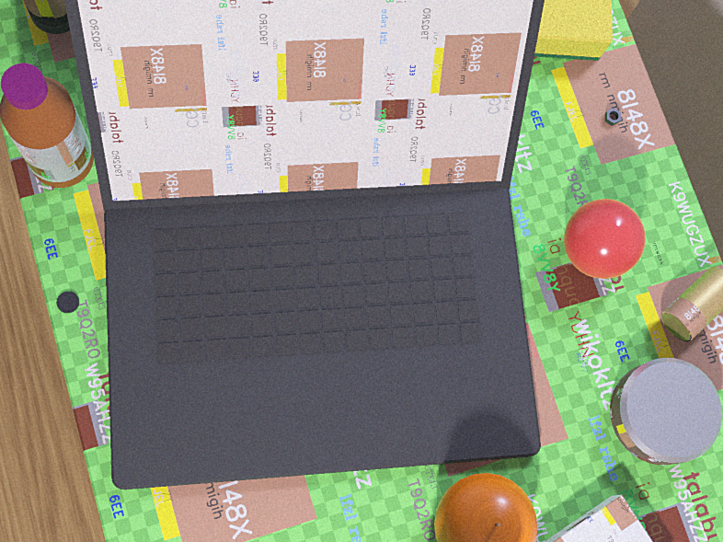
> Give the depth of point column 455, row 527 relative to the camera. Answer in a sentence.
Along the camera's viewing axis, point column 455, row 527 is 0.786 meters out.
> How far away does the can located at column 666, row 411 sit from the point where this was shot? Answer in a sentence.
The z-distance from the camera to the can located at column 666, row 411 is 0.851 meters.
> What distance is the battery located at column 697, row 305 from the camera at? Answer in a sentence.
From the viewpoint of this photo, the battery located at column 697, row 305 is 0.878 meters away.
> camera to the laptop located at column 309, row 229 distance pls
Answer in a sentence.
Along the camera's viewing axis, the laptop located at column 309, row 229 is 0.883 meters out.
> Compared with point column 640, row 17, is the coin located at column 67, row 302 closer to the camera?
yes
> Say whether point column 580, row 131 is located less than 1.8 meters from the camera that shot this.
yes
